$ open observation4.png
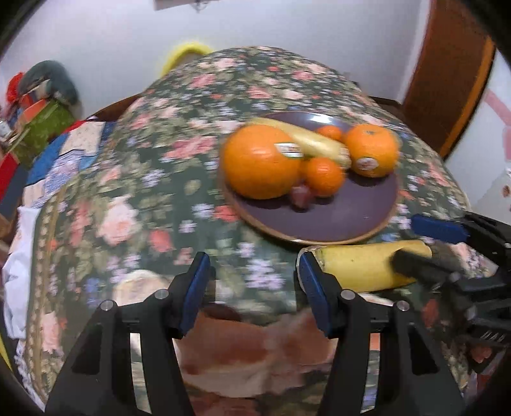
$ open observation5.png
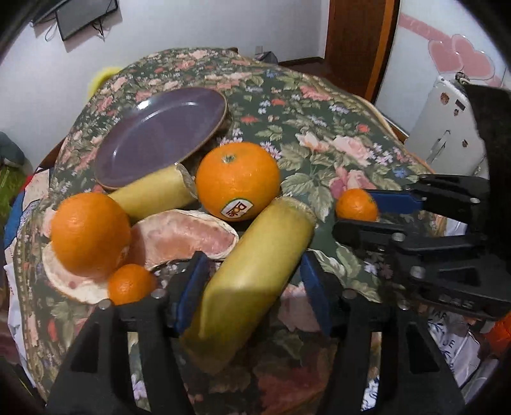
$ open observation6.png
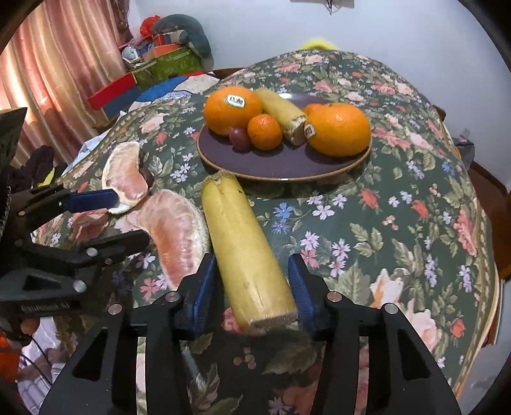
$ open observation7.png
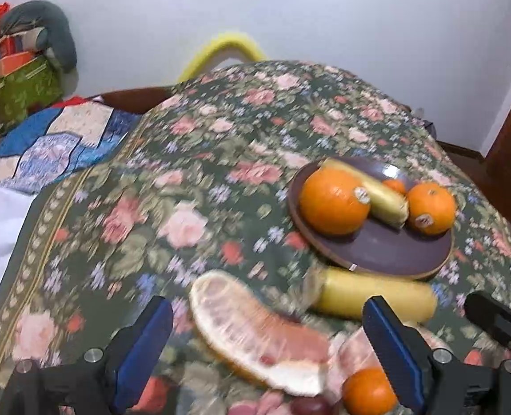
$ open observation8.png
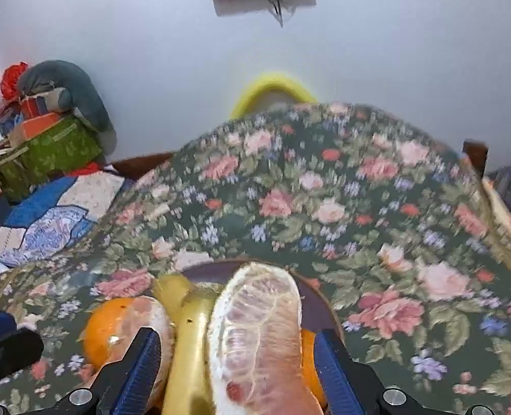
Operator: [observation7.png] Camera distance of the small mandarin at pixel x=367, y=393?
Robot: 125mm
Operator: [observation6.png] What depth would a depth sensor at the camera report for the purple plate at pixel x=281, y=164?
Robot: 180mm
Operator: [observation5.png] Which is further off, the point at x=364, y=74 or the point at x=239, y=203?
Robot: The point at x=364, y=74
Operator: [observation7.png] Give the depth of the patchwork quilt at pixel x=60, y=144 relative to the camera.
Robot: 630mm
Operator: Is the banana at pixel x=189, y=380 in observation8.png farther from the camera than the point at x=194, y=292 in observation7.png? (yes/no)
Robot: No
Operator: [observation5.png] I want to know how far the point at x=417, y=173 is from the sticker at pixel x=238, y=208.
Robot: 236mm
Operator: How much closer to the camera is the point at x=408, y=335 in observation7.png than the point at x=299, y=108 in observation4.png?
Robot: 244mm
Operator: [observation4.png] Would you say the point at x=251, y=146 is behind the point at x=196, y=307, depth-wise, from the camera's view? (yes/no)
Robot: Yes
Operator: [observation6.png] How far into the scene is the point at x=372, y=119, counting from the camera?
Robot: 229mm
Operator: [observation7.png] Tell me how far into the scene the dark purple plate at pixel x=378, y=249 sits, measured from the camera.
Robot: 251mm
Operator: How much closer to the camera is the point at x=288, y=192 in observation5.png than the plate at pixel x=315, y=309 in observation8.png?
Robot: 62mm
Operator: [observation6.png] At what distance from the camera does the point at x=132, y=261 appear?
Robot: 134mm
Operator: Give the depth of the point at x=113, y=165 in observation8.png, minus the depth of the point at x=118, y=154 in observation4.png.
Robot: 677mm
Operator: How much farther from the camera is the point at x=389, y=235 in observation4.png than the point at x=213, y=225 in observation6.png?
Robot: 33mm
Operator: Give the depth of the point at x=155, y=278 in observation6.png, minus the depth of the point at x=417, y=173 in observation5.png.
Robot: -66mm
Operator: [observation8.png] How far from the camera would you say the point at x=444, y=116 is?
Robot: 1214mm
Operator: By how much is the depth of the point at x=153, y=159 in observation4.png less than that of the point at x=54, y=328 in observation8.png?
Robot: 45mm
